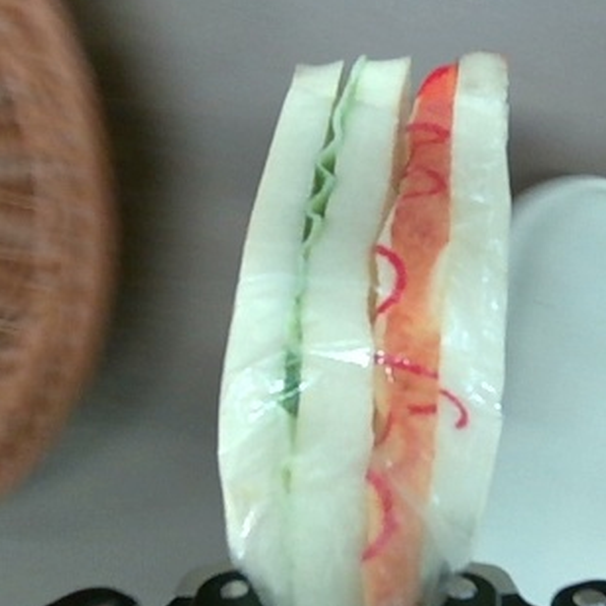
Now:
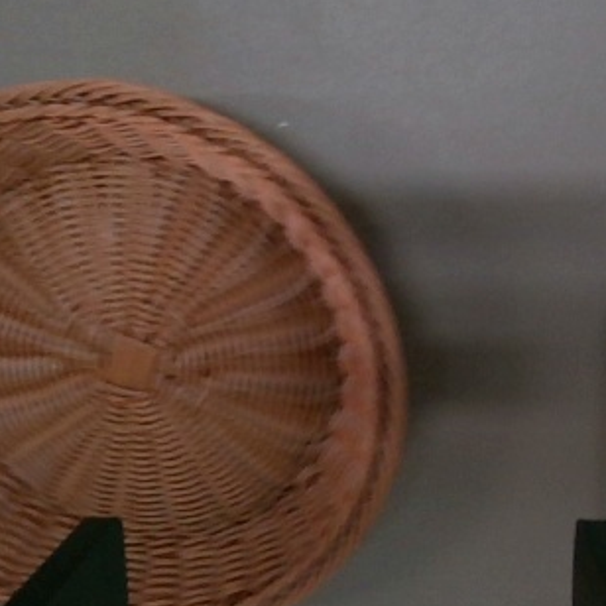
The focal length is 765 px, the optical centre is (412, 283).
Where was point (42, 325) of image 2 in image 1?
out of view
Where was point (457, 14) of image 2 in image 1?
out of view
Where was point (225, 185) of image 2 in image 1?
out of view
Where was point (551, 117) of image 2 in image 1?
out of view
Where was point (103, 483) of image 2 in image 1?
out of view
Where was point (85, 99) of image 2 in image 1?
out of view
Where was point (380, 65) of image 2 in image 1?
out of view
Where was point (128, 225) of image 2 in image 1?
out of view
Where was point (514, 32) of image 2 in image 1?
out of view
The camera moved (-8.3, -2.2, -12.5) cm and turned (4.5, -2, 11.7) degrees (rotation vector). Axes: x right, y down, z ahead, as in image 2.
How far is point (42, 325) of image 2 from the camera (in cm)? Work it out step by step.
Same point in image 1: out of view, so can't triangulate
Depth ~ 41.3 cm
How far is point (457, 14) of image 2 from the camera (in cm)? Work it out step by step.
Same point in image 1: out of view, so can't triangulate
Depth ~ 37.5 cm
